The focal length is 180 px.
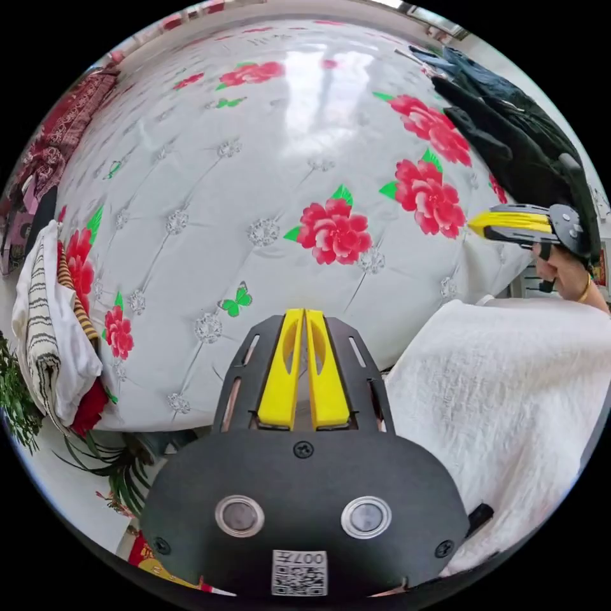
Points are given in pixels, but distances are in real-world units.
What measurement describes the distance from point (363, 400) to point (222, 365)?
5.99 inches

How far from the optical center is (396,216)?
172mm

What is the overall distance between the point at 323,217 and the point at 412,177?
143 millimetres

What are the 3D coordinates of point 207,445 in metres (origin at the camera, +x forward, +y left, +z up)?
(0.044, 0.033, -0.045)

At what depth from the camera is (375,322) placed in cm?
17.5

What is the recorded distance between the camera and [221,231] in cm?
16.1

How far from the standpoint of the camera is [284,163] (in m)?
0.159

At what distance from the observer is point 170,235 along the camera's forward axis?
157 millimetres

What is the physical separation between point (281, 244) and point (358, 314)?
10.2 cm

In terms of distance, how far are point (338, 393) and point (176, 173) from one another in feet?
0.933

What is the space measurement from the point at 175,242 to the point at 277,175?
0.442ft

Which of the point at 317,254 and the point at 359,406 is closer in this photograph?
the point at 359,406

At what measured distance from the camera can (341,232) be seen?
0.556 feet

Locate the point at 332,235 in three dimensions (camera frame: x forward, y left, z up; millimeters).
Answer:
(169, -25, 76)

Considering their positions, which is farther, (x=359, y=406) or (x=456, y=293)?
(x=456, y=293)

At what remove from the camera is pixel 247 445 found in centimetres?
4.6

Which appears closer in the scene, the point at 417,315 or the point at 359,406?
the point at 359,406

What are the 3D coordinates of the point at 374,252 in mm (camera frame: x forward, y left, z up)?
(172, -69, 61)

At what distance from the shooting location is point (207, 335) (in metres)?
0.166

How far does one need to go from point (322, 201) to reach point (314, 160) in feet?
0.192

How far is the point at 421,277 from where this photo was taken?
0.579 ft
